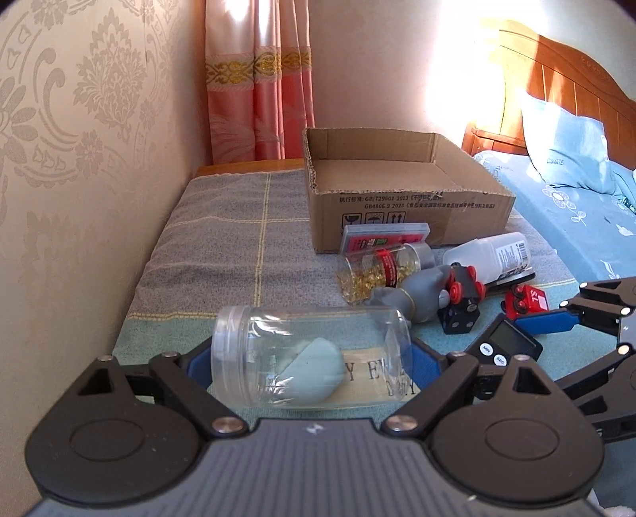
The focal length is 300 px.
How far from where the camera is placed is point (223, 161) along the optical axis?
0.600m

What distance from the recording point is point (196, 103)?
49.0 centimetres

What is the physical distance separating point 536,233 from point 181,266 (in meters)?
0.499

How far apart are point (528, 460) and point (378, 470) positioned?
32mm

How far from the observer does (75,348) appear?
18.0 cm

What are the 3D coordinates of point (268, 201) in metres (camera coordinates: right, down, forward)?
(-0.065, -0.093, 0.405)

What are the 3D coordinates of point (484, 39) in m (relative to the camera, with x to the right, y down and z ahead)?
(0.655, -0.875, 0.739)

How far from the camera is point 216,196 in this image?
1.331 ft

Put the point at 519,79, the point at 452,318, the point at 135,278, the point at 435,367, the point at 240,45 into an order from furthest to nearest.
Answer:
the point at 519,79 → the point at 240,45 → the point at 135,278 → the point at 452,318 → the point at 435,367

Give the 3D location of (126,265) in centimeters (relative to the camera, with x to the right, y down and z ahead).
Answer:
(-21.0, -0.1, 28.3)

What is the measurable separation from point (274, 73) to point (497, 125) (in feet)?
3.078

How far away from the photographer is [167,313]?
0.259 meters

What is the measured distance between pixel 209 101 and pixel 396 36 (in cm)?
83.7

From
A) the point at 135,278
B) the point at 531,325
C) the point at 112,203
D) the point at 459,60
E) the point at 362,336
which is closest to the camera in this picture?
the point at 362,336

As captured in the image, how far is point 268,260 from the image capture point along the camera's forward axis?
31.7 centimetres

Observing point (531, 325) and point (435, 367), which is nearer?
point (435, 367)

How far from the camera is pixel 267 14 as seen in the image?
397 millimetres

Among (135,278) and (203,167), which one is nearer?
(135,278)

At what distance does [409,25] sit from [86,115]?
116.9cm

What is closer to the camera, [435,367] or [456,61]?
[435,367]

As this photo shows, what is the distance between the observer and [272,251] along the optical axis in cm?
32.7

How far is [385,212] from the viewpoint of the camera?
0.294 metres

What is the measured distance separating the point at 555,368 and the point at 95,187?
47.9 cm
